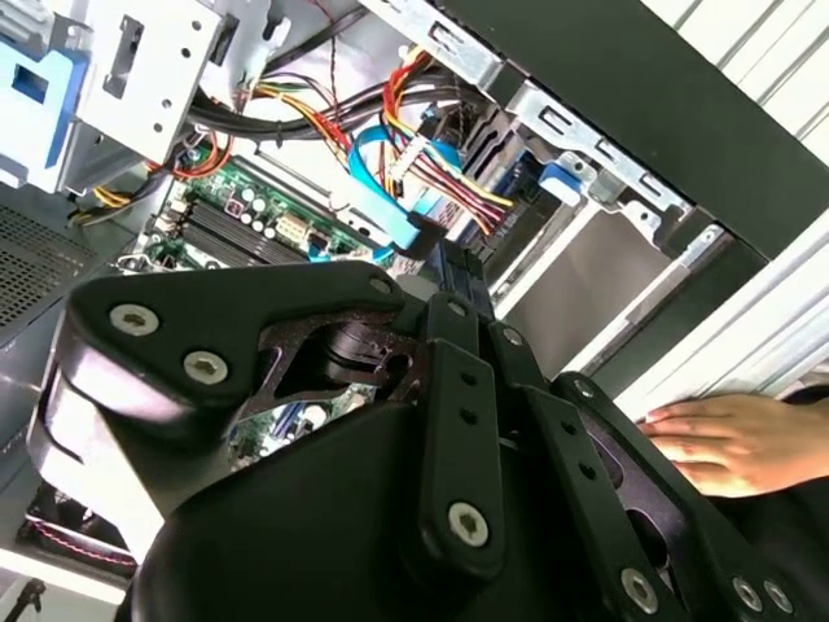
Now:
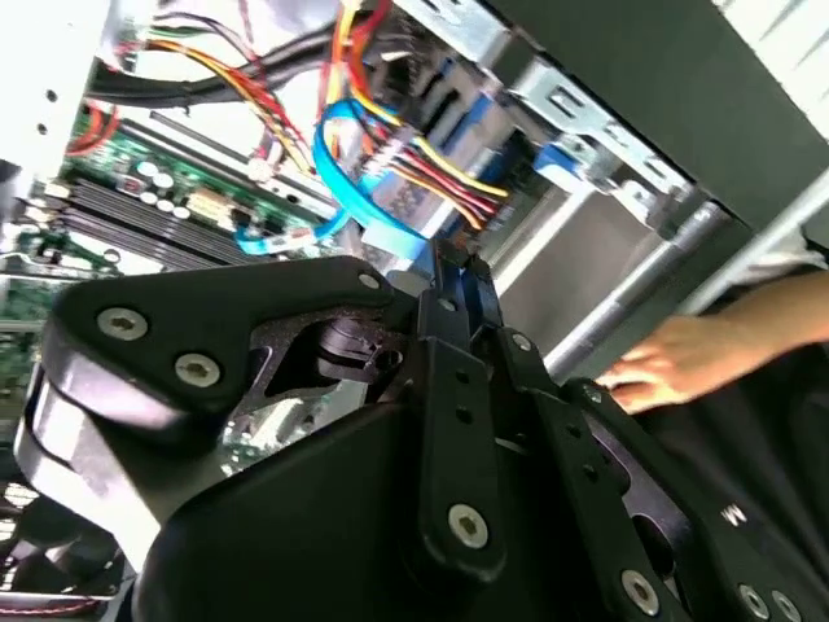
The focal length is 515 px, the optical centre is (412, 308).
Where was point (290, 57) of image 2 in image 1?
[361, 103]
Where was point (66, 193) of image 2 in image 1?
[184, 209]
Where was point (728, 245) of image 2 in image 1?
[737, 268]
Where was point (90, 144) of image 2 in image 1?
[206, 171]
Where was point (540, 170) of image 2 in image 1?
[543, 184]
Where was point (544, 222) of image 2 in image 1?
[555, 237]
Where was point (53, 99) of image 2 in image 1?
[168, 106]
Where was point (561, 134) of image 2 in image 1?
[561, 152]
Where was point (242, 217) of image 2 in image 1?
[319, 241]
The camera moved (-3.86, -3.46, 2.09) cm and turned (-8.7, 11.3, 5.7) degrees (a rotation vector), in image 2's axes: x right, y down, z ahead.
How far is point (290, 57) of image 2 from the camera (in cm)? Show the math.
In image 1: (361, 103)
Lens distortion: small
Without the rotation = (361, 103) rotated by (8.7, -11.3, -5.7) degrees = (219, 6)
Disparity in x = 219 - 290 = -71 px
Pixels from centre = 219 - 412 = -193 px
Depth = (focal length * move right - pixels from centre * move ahead) / disparity = (515 * (-3.86) - (-193) * 2.09) / (-71) = (-1987.9 - (-403.37)) / (-71) = -1584.53 / (-71) = 22.3 cm
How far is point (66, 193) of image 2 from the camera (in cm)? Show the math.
In image 1: (184, 209)
Lens distortion: small
Without the rotation = (184, 209) rotated by (8.7, -11.3, -5.7) degrees = (20, 140)
Disparity in y = 140 - 193 = -53 px
Pixels from centre = 140 - 308 = -168 px
Depth = (focal length * move down - pixels from centre * move ahead) / disparity = (515 * (-3.46) - (-168) * 2.09) / (-53) = (-1781.9 - (-351.12)) / (-53) = -1430.78 / (-53) = 27.0 cm
